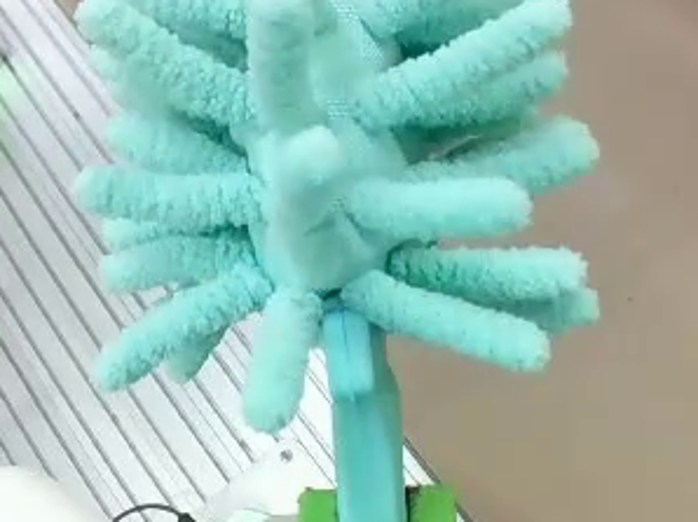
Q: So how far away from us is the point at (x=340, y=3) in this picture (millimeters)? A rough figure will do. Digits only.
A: 101
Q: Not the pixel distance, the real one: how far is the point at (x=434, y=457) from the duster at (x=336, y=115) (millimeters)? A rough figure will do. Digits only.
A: 507
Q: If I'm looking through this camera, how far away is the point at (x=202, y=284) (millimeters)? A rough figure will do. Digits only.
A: 118
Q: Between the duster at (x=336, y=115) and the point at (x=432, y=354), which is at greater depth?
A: point at (x=432, y=354)
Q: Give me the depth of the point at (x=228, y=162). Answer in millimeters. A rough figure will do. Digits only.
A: 115
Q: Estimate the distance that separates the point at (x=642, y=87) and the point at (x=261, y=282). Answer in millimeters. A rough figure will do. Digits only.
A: 572
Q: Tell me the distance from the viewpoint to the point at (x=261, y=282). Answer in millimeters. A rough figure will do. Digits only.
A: 113
